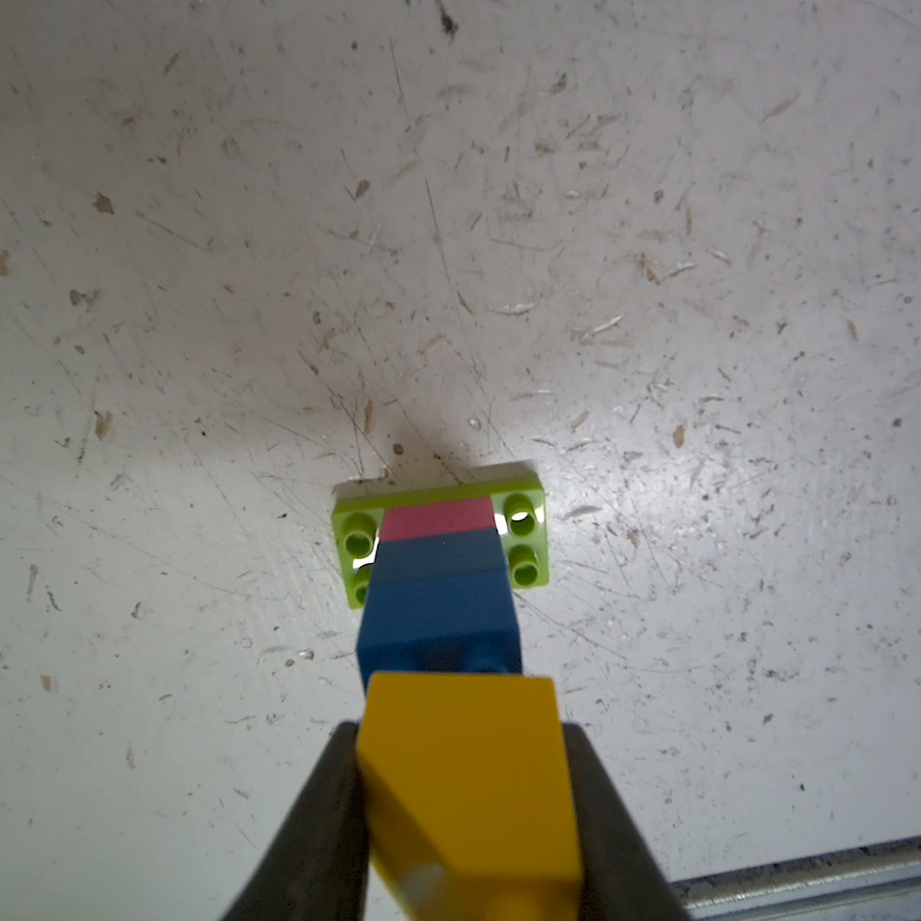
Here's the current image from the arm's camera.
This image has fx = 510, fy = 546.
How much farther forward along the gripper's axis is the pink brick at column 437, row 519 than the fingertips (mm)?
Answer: 57
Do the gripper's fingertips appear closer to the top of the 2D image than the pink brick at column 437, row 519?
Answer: no
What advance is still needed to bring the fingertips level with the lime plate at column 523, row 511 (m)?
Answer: 0.067
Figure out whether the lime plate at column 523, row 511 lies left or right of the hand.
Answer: right
